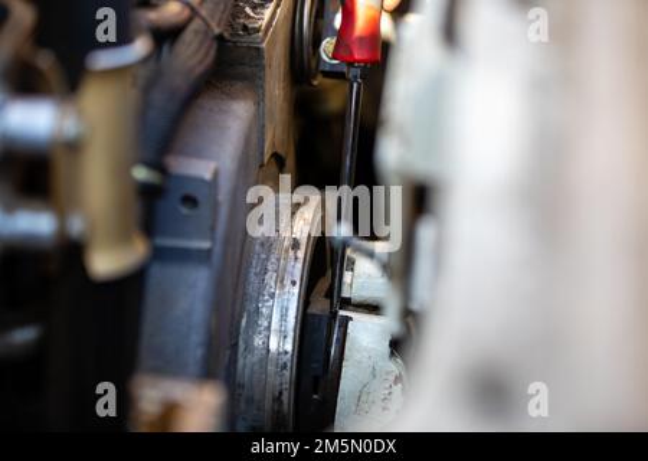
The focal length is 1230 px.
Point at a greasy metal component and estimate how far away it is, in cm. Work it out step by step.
Pixel: (213, 270)
Edges: (176, 373), (234, 82)
Size in pixels = sqrt((234 - 176)^2 + (373 - 82)^2) = 297 px
Real size ≈ 17.0 cm
Depth = focal length * real size / size in pixels = 1230 * 17.0 / 297 = 70.4 cm
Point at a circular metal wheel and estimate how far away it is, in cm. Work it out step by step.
Pixel: (275, 324)
Edges: (255, 428), (310, 198)
Size in pixels = sqrt((310 - 255)^2 + (428 - 198)^2) = 236 px
Real size ≈ 15.7 cm
Depth = focal length * real size / size in pixels = 1230 * 15.7 / 236 = 81.8 cm
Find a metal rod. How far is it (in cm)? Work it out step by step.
Pixel: (346, 176)
Edges: (334, 311), (357, 66)
Size in pixels = sqrt((357 - 334)^2 + (311 - 66)^2) = 246 px
Real size ≈ 16.8 cm
Depth = focal length * real size / size in pixels = 1230 * 16.8 / 246 = 84.0 cm
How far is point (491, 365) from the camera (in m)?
0.55
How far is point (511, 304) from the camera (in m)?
0.55
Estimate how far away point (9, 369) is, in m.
0.62
